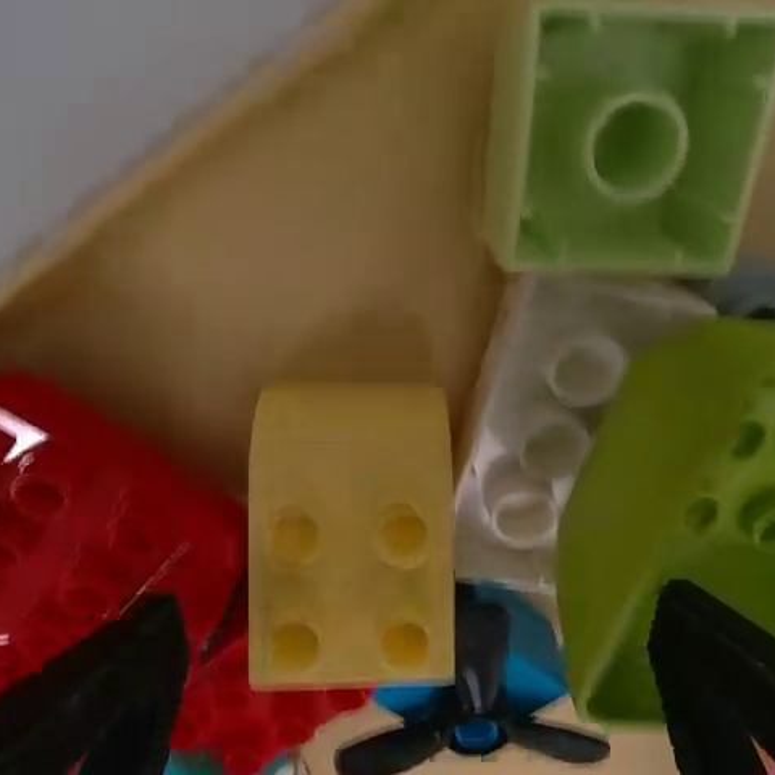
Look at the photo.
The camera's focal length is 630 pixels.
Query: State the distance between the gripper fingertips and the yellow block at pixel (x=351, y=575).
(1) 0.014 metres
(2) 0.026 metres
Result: 1
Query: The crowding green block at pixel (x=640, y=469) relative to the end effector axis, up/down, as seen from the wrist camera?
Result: Up by 0.018 metres.
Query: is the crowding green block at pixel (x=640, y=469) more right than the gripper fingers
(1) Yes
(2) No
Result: 1
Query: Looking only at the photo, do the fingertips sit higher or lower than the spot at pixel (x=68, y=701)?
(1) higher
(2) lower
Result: 1
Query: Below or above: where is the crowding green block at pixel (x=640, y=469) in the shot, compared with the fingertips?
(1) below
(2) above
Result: 2
